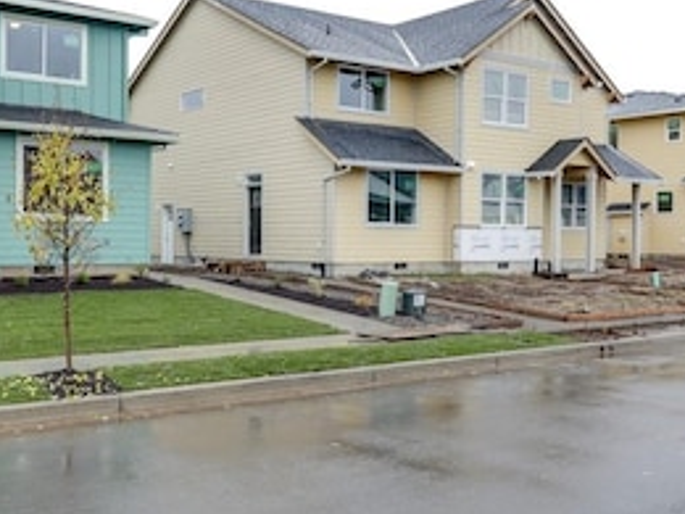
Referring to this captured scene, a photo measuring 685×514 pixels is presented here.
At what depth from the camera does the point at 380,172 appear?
2458 centimetres

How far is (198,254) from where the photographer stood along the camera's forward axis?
2781 centimetres

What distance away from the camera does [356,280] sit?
73.3 ft

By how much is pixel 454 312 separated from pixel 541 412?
8.16m

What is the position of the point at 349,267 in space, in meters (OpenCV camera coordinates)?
(0.10, 0.28, 23.88)

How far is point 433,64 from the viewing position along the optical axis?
85.0ft

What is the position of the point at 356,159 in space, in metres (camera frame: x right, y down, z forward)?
(0.30, -2.58, 23.19)

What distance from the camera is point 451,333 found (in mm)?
14793

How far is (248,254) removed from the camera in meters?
26.0

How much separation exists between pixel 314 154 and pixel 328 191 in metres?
1.14

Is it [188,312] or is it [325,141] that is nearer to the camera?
[188,312]

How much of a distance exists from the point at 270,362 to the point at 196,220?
1783 cm

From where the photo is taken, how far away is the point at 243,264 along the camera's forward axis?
24.7 meters

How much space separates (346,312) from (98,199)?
7119 mm

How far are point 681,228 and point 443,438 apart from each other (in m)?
32.3

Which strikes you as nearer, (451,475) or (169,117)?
(451,475)

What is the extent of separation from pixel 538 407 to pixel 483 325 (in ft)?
20.2

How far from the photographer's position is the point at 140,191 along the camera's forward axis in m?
19.4

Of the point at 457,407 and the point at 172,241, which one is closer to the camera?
the point at 457,407

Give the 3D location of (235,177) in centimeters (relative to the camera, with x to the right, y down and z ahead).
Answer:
(-333, -244, 2642)

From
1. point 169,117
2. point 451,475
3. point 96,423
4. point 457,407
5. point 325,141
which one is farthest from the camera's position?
point 169,117

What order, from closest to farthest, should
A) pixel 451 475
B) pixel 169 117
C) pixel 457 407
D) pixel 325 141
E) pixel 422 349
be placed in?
pixel 451 475 < pixel 457 407 < pixel 422 349 < pixel 325 141 < pixel 169 117

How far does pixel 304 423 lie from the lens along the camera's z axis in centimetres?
845
